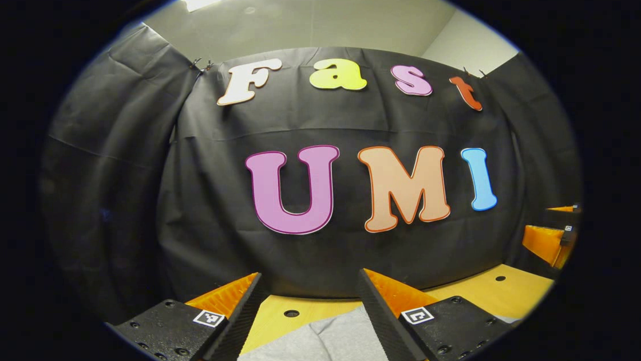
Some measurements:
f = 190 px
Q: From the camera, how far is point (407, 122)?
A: The depth is 0.626 m.
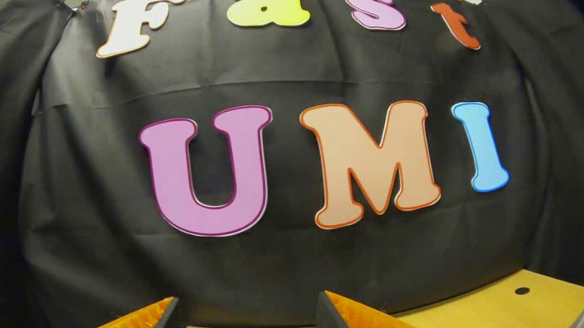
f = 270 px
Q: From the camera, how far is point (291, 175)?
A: The depth is 0.587 m.
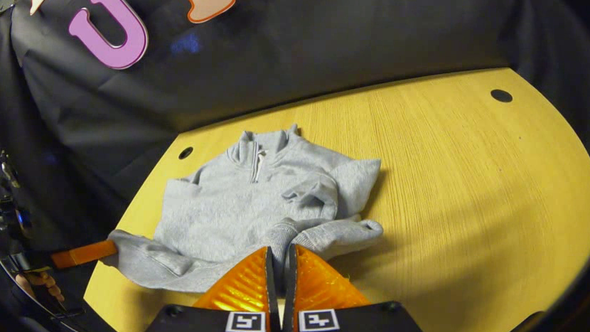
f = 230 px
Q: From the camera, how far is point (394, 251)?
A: The depth is 0.254 m.
